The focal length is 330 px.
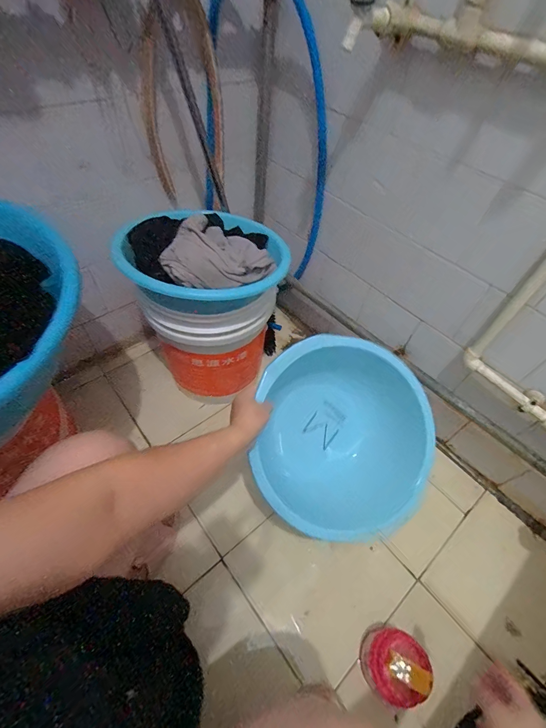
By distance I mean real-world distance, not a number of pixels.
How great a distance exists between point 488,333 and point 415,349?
0.18m

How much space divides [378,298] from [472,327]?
241mm

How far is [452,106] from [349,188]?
0.825 feet

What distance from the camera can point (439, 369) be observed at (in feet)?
2.49

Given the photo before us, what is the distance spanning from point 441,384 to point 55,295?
31.03 inches

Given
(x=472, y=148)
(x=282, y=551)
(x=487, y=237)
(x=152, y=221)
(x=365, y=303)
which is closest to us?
(x=472, y=148)

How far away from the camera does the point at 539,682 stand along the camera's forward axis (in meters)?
0.60

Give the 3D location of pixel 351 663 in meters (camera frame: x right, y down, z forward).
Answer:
(0.147, 0.561, 0.611)

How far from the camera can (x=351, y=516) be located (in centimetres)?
62.3

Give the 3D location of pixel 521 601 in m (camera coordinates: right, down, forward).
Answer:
(0.530, 0.506, 0.696)

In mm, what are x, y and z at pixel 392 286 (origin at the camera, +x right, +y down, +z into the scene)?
(294, -192, 802)

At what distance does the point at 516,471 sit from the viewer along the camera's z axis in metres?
0.79

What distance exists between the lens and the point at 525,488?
78.5 centimetres

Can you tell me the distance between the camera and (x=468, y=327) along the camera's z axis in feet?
2.20

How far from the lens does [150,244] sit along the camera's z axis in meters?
0.68

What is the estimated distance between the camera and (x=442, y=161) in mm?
583

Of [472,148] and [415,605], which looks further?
[415,605]

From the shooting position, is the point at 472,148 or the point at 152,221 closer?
the point at 472,148

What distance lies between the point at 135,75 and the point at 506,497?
126.2 centimetres

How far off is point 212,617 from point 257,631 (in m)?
0.09

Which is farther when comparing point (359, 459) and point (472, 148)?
point (359, 459)

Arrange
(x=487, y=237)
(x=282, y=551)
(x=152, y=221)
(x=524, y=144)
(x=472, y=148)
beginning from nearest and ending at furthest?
(x=524, y=144) → (x=472, y=148) → (x=487, y=237) → (x=152, y=221) → (x=282, y=551)

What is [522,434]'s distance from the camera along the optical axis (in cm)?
68.9
